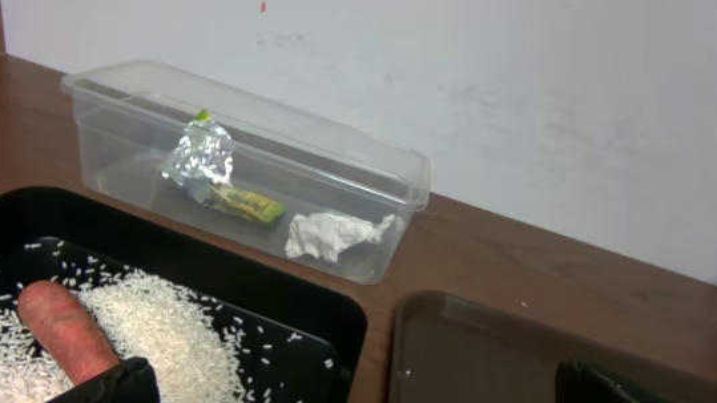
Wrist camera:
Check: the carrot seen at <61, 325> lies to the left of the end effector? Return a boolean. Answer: True
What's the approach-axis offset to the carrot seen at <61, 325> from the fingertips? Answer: 125 mm
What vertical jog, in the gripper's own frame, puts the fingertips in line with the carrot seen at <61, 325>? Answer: 86 mm down
